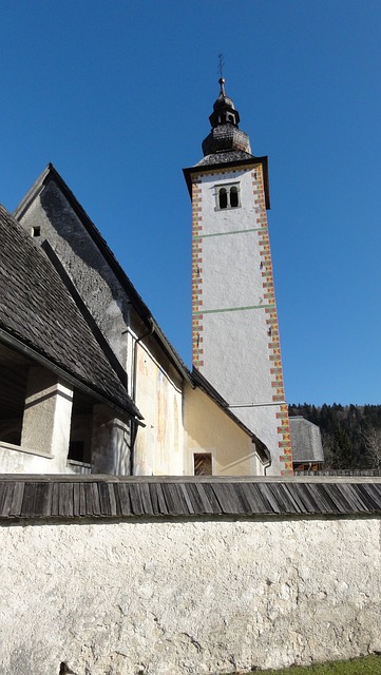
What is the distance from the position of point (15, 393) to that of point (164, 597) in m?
5.20

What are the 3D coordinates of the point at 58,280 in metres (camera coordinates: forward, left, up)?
(8.59, 2.43, 1.06)

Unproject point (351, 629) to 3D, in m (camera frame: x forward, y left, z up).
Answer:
(3.70, -1.28, -2.32)

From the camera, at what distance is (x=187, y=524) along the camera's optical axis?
3.70m

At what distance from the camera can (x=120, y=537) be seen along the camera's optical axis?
3.56 metres

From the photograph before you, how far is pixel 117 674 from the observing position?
3.29 metres

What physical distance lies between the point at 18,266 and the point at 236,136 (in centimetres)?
1652

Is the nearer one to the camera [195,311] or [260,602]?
[260,602]

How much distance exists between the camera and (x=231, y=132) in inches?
810

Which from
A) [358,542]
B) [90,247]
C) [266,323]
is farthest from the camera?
[266,323]

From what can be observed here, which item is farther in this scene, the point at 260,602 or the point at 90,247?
the point at 90,247

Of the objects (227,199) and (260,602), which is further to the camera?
(227,199)

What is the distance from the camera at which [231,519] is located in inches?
149

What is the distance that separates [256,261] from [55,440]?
1241 cm

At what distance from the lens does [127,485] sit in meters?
3.80

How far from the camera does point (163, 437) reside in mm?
10445

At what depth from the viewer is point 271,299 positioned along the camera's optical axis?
1589 cm

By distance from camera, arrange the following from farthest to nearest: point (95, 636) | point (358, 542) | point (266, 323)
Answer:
point (266, 323)
point (358, 542)
point (95, 636)

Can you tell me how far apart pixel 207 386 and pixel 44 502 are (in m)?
11.2

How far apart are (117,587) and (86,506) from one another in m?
0.63

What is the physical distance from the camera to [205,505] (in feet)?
12.3

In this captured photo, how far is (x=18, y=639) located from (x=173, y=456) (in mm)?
8273

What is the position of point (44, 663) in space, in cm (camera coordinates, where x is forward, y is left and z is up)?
(322, 101, -226)
